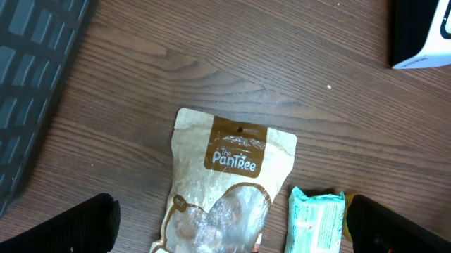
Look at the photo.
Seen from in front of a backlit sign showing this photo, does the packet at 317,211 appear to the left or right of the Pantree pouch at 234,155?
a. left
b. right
b
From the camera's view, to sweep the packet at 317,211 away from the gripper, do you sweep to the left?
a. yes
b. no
b
